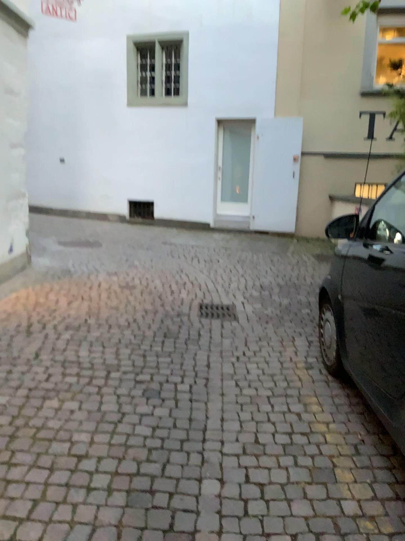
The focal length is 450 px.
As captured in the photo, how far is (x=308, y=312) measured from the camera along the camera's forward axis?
169 inches

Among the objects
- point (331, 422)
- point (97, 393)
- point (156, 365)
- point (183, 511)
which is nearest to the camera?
point (183, 511)

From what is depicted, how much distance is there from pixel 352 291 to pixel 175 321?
6.48 ft

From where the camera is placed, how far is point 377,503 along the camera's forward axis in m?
1.87

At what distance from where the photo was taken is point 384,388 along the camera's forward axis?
2084mm

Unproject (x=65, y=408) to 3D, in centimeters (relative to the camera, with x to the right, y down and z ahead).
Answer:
(-75, 79, 248)

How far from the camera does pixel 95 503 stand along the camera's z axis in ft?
5.98

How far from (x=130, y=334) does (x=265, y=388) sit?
1258 mm

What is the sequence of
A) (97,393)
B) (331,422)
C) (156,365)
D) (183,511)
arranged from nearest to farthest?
1. (183,511)
2. (331,422)
3. (97,393)
4. (156,365)

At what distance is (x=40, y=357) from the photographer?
10.1ft

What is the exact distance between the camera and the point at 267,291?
499 centimetres

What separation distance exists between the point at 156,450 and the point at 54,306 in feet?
7.61

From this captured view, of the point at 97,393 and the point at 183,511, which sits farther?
the point at 97,393

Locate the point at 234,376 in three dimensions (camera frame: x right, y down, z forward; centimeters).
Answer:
(22, 74, 299)

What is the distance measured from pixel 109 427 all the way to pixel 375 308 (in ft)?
4.76

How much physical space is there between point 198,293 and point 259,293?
67 cm

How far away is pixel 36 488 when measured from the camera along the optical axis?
1.87m

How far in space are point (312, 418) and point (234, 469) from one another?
62 centimetres

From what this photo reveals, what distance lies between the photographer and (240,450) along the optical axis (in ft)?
7.25

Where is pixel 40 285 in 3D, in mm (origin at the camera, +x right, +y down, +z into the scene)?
(-1705, 218, 4754)

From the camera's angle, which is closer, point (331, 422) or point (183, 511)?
point (183, 511)

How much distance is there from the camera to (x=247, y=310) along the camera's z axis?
432 centimetres
